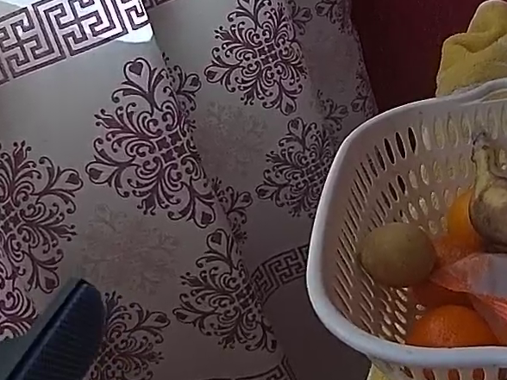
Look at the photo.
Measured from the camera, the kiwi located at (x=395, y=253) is one hundred ninety-four millimetres away.
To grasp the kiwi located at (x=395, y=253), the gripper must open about thirty millimetres.
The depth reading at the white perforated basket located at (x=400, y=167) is two hundred fifty-eight millimetres.
